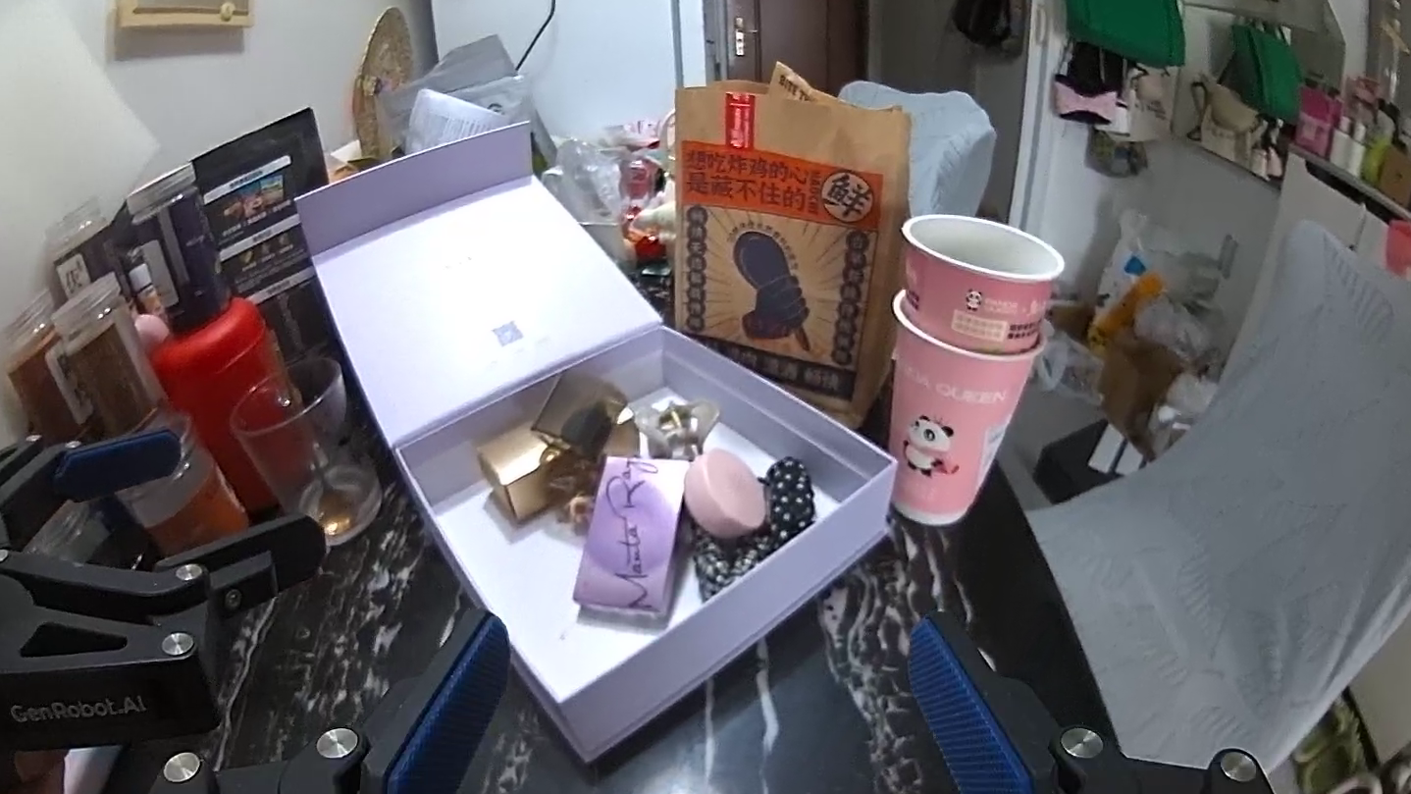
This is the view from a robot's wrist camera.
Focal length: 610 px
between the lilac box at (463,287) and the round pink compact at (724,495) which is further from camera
the lilac box
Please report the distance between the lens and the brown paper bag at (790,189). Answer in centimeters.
roughly 35.5 centimeters
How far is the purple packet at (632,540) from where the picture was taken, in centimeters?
roughly 32.3 centimeters
